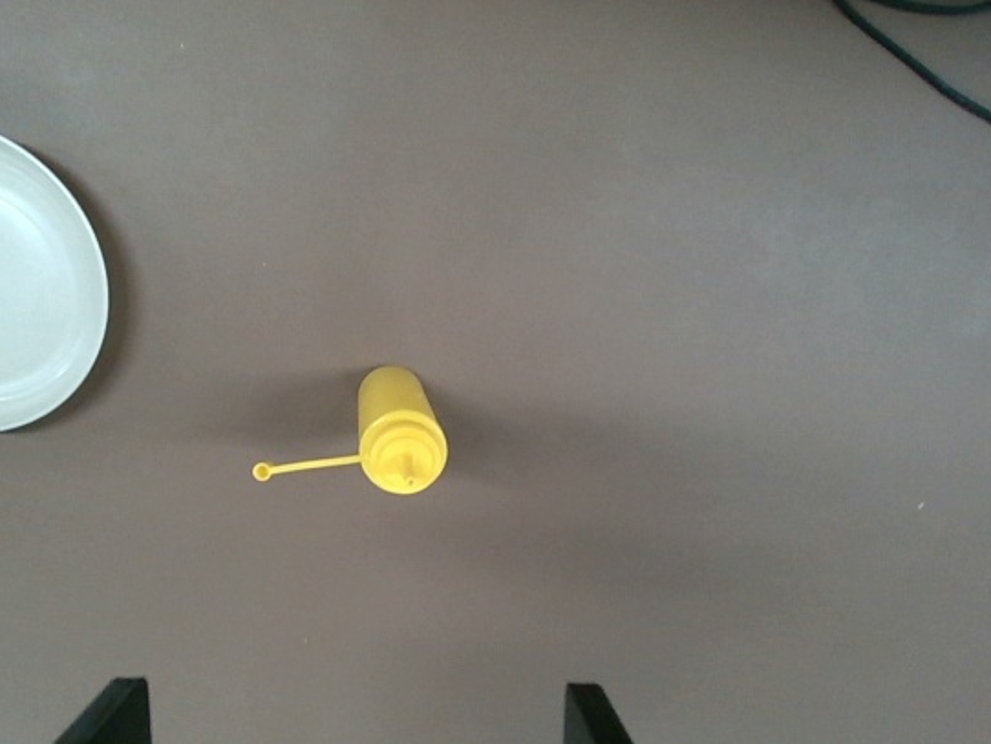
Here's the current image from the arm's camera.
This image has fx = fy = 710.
[INFO] the yellow bottle fingertip range: 21.4 centimetres.
